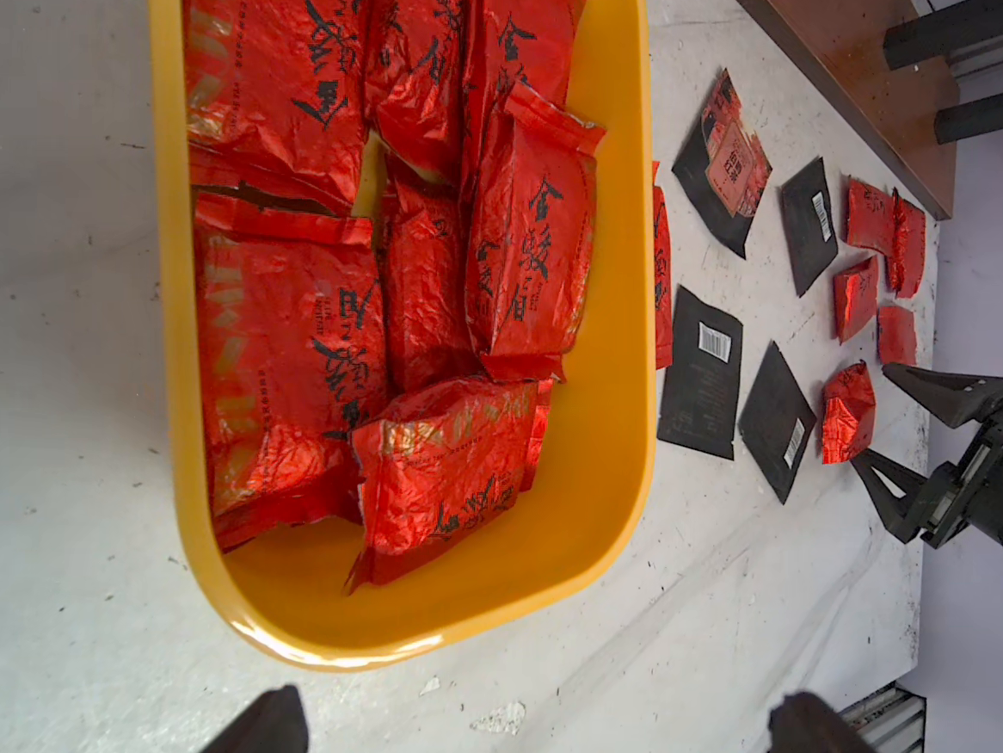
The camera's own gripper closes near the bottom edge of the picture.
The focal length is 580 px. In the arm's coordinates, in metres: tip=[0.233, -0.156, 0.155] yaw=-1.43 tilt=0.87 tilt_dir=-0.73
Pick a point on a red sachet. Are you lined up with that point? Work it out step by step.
Red sachet: at (293, 379)
Spot straight below the gripper: (327, 601)
Gap right in the image: about -0.004 m
Gap up in the image: about 0.058 m
Image right, in the arm's axes = (cos(yaw), sin(yaw)) = (cos(-1.43), sin(-1.43)) = (0.140, -0.990)
Image up, in the arm's axes = (-sin(yaw), cos(yaw)) = (0.990, 0.140)
Move = gap right * image right + gap up * image up = -0.004 * (0.140, -0.990) + 0.058 * (0.990, 0.140) = (0.057, 0.012) m
Target = tip + move = (0.233, -0.156) + (0.057, 0.012) = (0.290, -0.144) m
Length of the move = sqrt(0.057^2 + 0.012^2) = 0.058 m
Lined up (within 0.02 m)? 0.058 >= 0.02, so no
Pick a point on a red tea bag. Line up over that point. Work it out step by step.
Red tea bag: at (534, 212)
Spot straight below the gripper: (327, 601)
Gap right in the image: about 0.069 m
Gap up in the image: about 0.116 m
Image right, in the arm's axes = (cos(yaw), sin(yaw)) = (cos(-1.43), sin(-1.43)) = (0.140, -0.990)
Image up, in the arm's axes = (-sin(yaw), cos(yaw)) = (0.990, 0.140)
Move = gap right * image right + gap up * image up = 0.069 * (0.140, -0.990) + 0.116 * (0.990, 0.140) = (0.125, -0.052) m
Target = tip + move = (0.233, -0.156) + (0.125, -0.052) = (0.358, -0.208) m
Length of the move = sqrt(0.125^2 + (-0.052)^2) = 0.135 m
Lined up before the move (within 0.02 m)? 0.135 >= 0.02, so no
